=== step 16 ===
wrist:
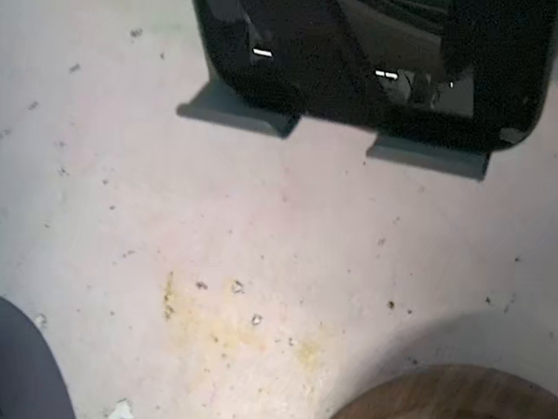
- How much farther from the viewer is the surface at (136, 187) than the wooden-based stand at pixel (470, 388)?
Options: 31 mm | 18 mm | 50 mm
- 50 mm
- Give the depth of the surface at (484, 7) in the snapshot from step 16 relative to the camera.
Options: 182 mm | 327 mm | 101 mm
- 101 mm
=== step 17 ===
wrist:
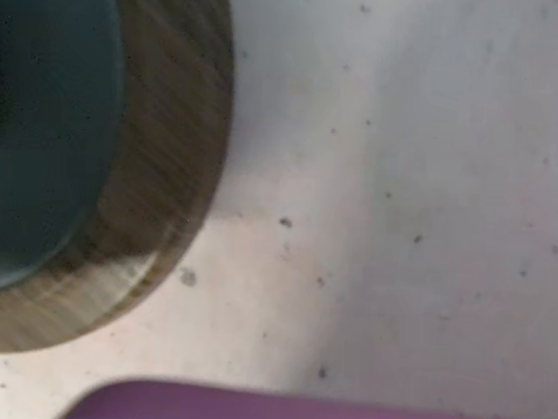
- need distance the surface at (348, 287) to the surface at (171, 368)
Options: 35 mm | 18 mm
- 35 mm
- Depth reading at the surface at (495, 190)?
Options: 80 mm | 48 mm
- 80 mm
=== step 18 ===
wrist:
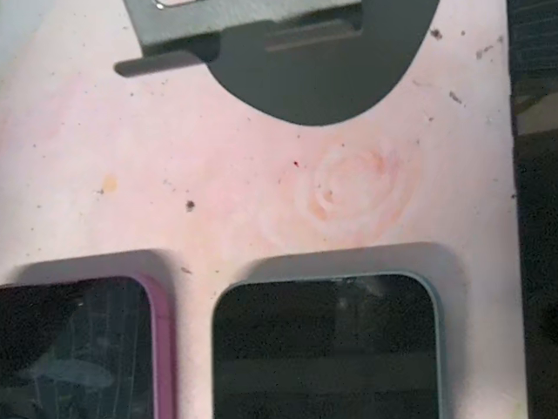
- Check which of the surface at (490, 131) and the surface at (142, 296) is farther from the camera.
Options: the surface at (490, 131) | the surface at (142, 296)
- the surface at (142, 296)
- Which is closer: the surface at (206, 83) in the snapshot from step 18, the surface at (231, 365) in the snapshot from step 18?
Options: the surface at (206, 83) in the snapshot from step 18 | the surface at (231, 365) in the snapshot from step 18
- the surface at (231, 365) in the snapshot from step 18
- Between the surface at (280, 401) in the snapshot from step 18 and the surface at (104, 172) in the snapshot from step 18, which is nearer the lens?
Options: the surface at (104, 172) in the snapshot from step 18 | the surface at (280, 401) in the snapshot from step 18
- the surface at (280, 401) in the snapshot from step 18
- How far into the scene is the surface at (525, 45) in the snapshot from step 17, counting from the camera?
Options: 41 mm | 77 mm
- 77 mm
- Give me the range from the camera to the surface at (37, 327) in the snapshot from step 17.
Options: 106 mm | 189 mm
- 106 mm
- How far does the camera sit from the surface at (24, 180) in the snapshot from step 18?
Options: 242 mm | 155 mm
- 242 mm
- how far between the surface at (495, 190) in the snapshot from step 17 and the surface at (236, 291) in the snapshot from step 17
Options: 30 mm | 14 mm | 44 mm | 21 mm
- 44 mm
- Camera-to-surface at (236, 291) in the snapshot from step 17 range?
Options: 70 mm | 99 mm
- 99 mm
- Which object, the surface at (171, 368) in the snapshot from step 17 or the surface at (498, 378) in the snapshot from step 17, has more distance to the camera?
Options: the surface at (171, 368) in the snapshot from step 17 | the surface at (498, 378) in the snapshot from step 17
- the surface at (171, 368) in the snapshot from step 17
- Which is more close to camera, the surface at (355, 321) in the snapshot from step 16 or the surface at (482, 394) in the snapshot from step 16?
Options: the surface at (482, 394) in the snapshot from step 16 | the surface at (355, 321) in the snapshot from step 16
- the surface at (482, 394) in the snapshot from step 16
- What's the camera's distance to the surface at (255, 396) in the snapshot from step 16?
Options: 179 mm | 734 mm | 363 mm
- 179 mm
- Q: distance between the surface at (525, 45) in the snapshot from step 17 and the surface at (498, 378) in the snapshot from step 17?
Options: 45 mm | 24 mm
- 45 mm
